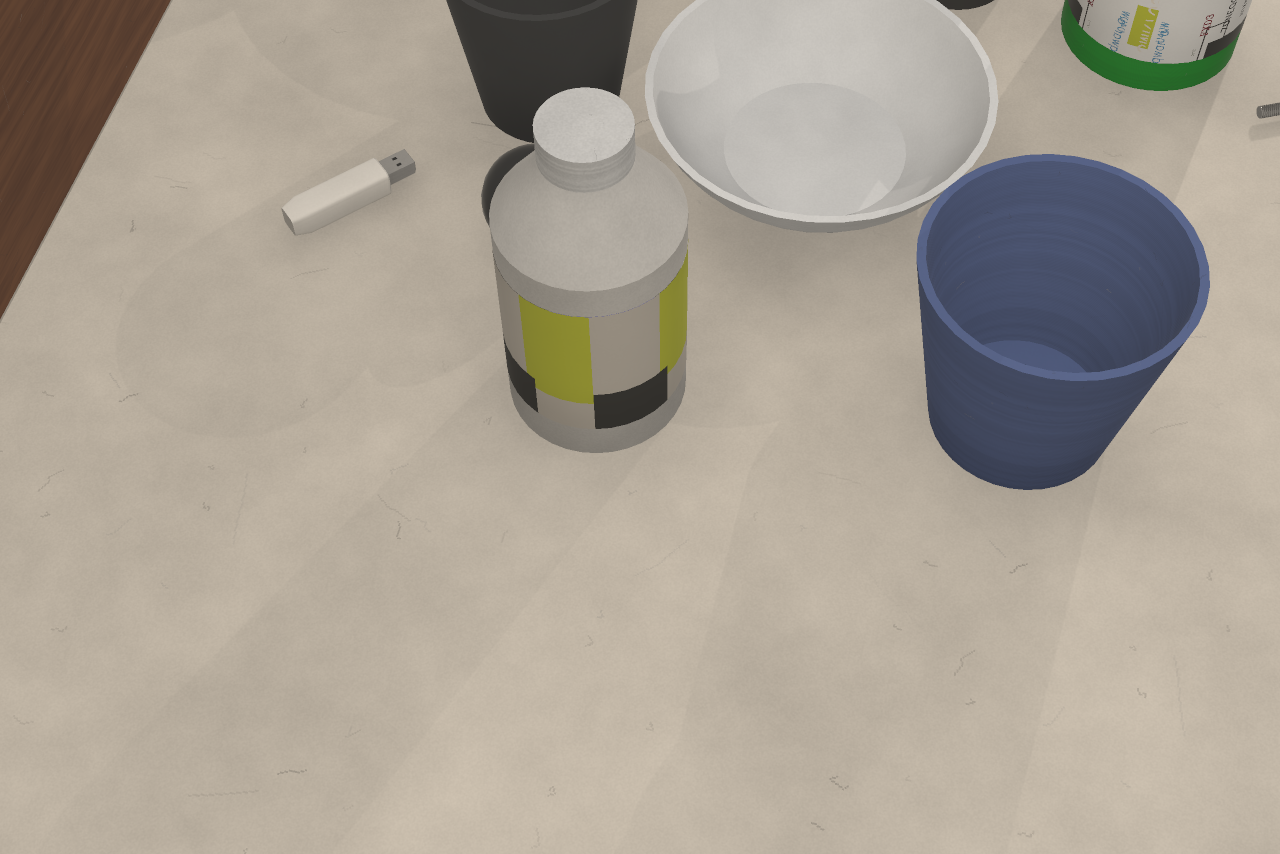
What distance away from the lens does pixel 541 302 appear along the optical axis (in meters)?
0.558

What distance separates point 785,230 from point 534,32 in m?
0.119

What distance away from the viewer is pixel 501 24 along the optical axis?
637mm

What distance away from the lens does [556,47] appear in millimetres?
647

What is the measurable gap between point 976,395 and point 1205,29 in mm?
216

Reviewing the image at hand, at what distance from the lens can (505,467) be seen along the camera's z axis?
2.032 feet

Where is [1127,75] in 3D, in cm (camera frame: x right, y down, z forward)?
(19.1, -13.8, 71.0)

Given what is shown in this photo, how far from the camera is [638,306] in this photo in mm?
560

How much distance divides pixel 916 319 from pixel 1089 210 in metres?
0.082

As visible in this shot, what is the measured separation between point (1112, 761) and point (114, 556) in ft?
1.078

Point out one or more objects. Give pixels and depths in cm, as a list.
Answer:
- cup [1051,305]: 62.7 cm
- bottle [592,278]: 54.6 cm

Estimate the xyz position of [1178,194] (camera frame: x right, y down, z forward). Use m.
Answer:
(0.203, -0.088, 0.683)

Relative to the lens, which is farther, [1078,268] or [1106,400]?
[1078,268]

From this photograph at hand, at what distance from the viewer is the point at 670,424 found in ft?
2.061

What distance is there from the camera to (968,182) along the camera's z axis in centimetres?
57.9

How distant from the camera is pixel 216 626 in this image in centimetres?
58.7

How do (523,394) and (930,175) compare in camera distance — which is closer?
(523,394)

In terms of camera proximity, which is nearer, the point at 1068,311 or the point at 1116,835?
the point at 1116,835
